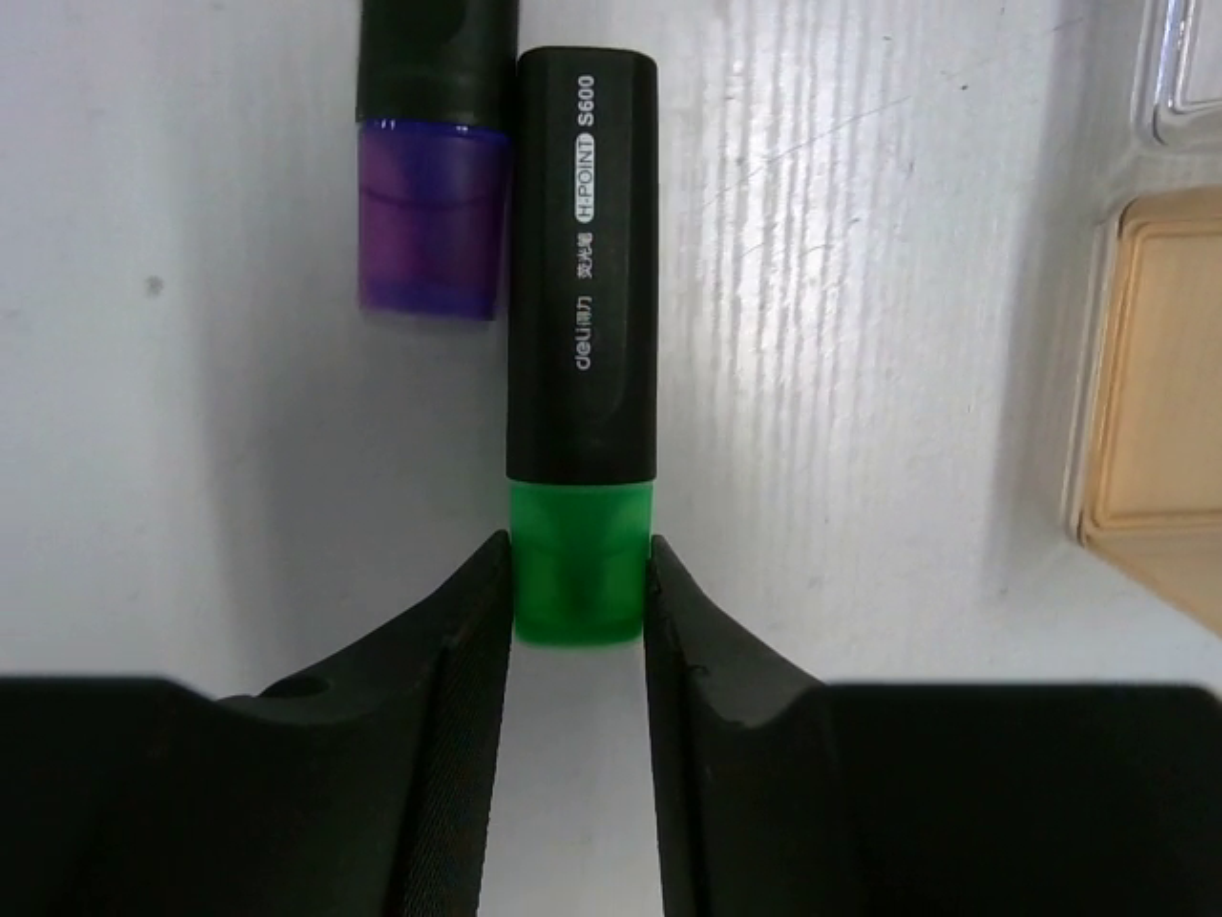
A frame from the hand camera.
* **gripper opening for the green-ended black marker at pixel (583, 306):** 1.0 inches
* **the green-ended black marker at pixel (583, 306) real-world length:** 4.0 inches
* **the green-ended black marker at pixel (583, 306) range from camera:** 4.9 inches
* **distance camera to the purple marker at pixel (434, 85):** 4.8 inches
